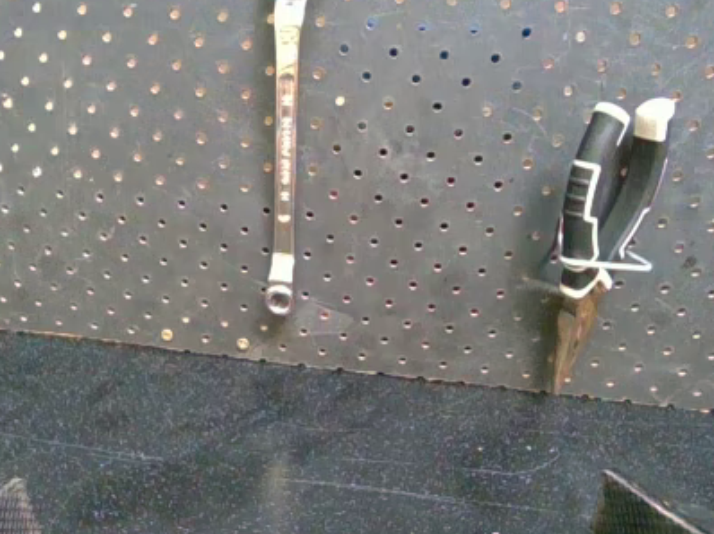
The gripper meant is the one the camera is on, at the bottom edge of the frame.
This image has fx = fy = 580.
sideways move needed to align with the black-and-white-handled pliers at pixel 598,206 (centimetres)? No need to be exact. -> 14 centimetres right.
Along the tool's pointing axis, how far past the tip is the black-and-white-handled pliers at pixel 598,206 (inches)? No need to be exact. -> ~9 inches.
